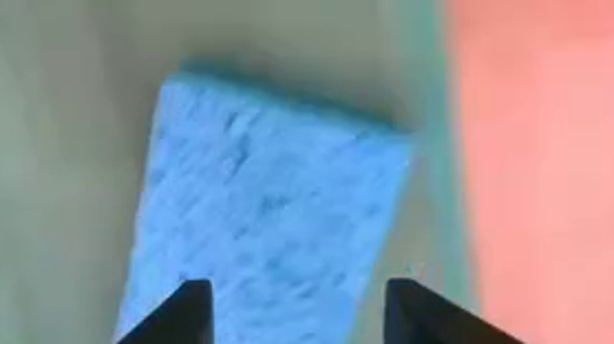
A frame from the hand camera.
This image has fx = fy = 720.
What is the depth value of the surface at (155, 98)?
0.194m
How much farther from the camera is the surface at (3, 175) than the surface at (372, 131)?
0.032m
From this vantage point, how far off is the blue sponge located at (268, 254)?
0.185m
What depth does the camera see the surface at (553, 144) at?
0.185m
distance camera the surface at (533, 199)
0.192m
